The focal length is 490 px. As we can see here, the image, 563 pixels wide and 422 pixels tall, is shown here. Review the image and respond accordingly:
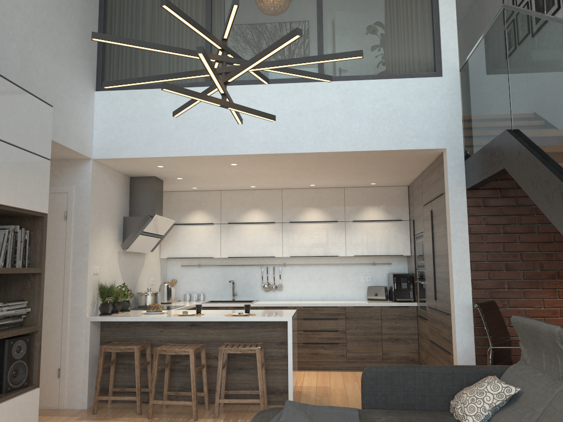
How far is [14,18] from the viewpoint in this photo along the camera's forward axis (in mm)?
3669

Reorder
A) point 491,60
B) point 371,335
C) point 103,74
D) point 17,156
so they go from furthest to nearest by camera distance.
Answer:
point 371,335, point 103,74, point 491,60, point 17,156

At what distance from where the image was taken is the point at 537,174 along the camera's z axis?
3004 millimetres

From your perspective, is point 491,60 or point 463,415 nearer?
point 463,415

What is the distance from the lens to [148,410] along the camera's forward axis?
14.8 ft

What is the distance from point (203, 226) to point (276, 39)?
115 inches

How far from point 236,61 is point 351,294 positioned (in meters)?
5.18

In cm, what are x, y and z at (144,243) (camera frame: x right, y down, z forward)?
(-163, 39, 583)

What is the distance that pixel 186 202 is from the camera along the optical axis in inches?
271

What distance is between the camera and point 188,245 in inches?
268

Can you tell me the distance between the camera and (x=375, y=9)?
15.9 ft

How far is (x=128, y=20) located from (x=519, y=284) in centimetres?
462

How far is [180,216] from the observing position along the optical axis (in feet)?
22.5

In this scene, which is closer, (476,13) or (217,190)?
(217,190)

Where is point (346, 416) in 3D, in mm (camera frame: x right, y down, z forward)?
(376, 1195, 2838)

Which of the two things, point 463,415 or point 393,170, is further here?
point 393,170

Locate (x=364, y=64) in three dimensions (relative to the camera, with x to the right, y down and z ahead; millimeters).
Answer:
(812, -1438, 4785)

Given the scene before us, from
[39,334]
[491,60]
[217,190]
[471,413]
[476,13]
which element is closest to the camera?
[471,413]

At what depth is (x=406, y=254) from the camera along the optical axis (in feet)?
21.4

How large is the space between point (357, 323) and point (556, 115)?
3.97m

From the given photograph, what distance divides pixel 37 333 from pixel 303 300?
3978 millimetres

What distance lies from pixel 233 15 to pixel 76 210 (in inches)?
138

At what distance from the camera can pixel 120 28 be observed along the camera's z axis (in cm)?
506
